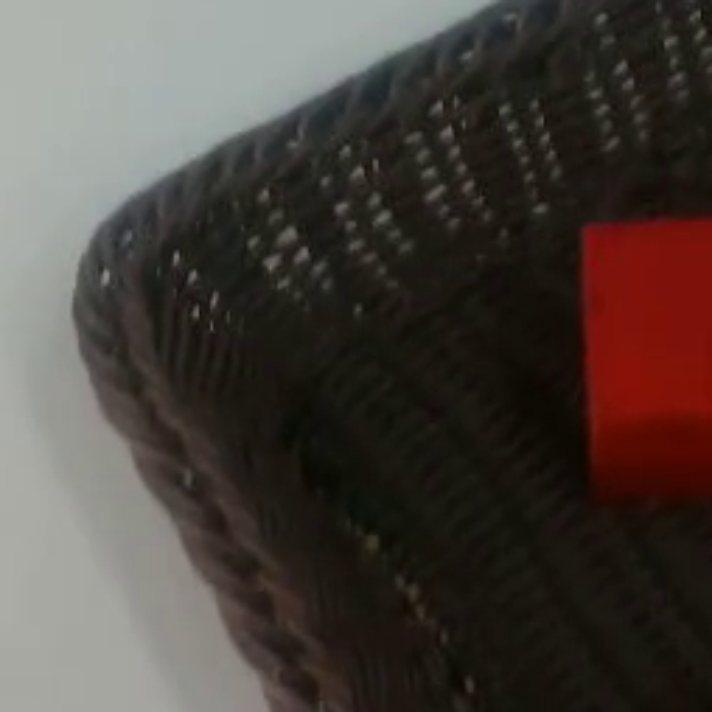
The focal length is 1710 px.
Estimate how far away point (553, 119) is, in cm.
41.8
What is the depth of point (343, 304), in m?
0.421
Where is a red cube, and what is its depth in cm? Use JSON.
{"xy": [693, 357], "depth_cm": 36.4}
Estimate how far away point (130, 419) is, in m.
0.360
